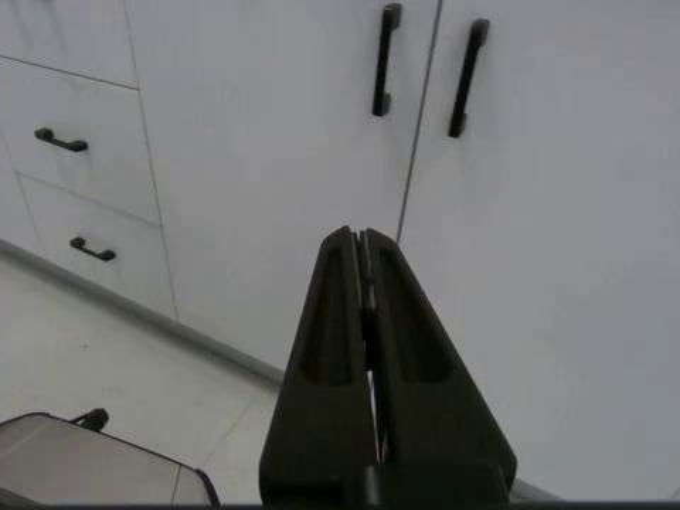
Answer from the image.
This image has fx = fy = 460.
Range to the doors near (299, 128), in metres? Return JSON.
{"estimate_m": 0.55}
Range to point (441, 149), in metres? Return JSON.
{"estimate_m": 0.49}
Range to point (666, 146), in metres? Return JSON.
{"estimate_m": 0.41}
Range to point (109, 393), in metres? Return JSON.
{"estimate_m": 0.86}
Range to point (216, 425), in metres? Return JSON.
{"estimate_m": 0.83}
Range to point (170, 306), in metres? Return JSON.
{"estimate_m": 0.87}
